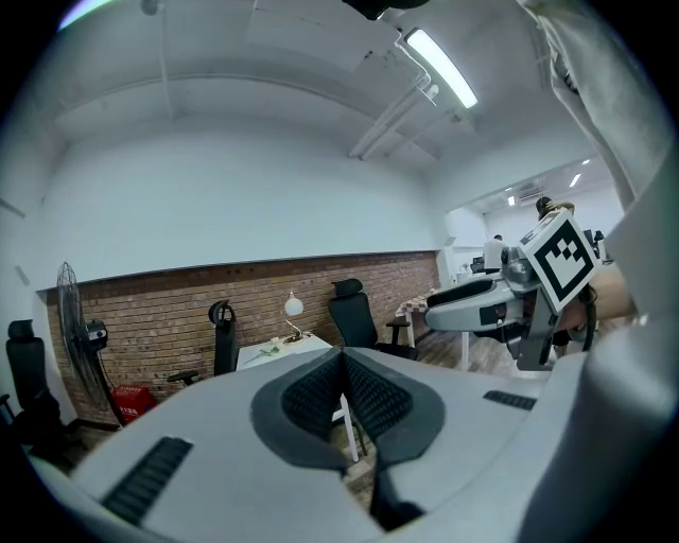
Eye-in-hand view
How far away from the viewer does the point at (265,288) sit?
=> 4.2 ft
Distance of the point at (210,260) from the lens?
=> 3.2 ft
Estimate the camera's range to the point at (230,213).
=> 3.5 ft
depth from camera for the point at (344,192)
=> 5.5 ft
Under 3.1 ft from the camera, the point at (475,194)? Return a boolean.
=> false
